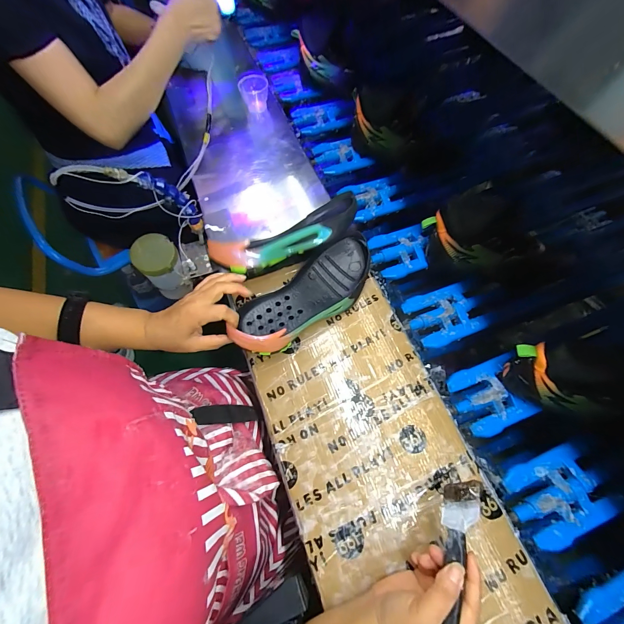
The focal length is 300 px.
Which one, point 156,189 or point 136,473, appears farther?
point 156,189

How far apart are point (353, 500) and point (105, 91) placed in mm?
726

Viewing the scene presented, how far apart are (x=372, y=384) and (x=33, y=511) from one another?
0.355 metres

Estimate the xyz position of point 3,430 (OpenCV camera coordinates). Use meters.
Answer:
(-0.166, 0.064, 0.164)

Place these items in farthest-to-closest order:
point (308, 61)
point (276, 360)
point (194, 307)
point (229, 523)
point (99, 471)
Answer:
point (308, 61) → point (276, 360) → point (194, 307) → point (229, 523) → point (99, 471)

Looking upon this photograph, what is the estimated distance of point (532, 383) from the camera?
0.412 metres

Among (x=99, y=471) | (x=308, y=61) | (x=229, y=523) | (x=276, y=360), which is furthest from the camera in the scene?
(x=308, y=61)

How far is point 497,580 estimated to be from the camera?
33.7 centimetres

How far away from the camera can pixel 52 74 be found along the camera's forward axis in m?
0.463

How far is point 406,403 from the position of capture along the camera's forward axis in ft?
1.365

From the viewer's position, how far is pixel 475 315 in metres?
0.518

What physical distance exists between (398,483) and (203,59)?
102.4 cm

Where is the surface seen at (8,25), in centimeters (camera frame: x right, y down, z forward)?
(-42.7, -40.3, 42.9)

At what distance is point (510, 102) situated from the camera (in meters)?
0.785

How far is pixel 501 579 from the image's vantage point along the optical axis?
337 millimetres

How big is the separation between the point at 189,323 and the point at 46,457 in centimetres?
22.1

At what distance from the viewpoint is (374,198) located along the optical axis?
62.3 cm

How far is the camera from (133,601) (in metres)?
0.171

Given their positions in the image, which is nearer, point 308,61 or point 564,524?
point 564,524

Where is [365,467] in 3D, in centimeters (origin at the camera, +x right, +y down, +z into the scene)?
(6.8, 19.7, 38.6)

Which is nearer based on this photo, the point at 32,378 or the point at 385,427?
the point at 32,378

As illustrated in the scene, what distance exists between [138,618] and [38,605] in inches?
2.05

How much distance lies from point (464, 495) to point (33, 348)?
15.89 inches
